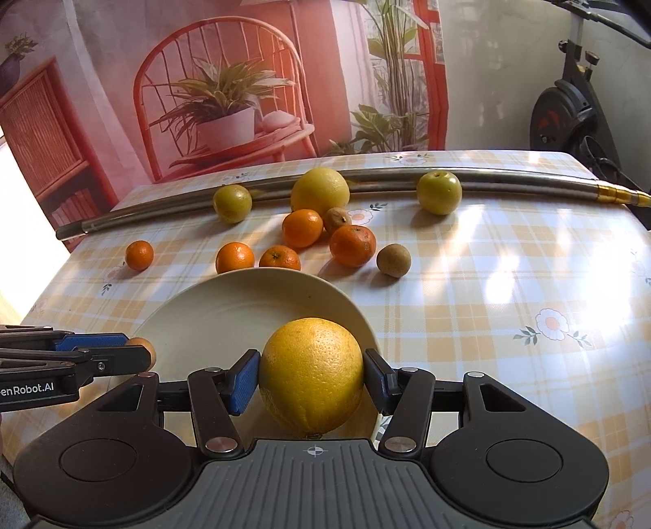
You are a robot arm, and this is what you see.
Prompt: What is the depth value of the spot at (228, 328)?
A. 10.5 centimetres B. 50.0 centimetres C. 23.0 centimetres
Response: C. 23.0 centimetres

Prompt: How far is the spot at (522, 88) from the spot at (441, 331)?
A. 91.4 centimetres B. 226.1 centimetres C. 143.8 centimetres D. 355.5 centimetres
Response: C. 143.8 centimetres

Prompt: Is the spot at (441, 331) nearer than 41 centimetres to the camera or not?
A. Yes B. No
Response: A. Yes

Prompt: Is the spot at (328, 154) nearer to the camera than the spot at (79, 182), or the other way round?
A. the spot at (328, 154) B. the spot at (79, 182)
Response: B. the spot at (79, 182)

